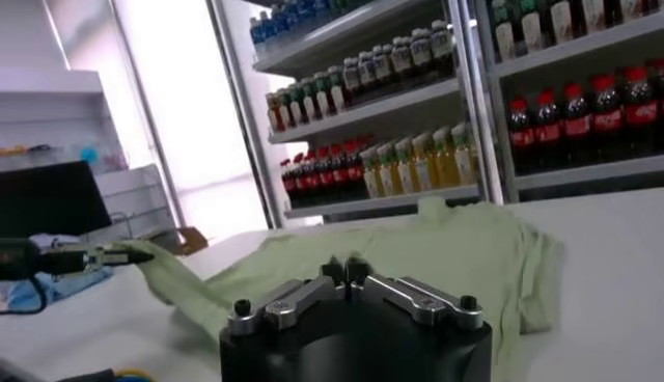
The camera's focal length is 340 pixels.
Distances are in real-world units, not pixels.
What distance separates pixel 155,98 from pixel 163,94? ~0.13 metres
What's the distance from my viewpoint to pixel 163,94? ~2.83 metres
In three-dimensional space, how far apart are pixel 272,185 and pixel 281,271? ~1.95 metres
camera to pixel 44,21 distance pls ~3.29 metres
Need depth of pixel 281,271 from the camera. ~0.59 metres
Could you work out the distance between pixel 518,148 and pixel 243,44? ~1.96 metres
Say which is more distant from the camera: pixel 518,148 or pixel 272,185. pixel 272,185
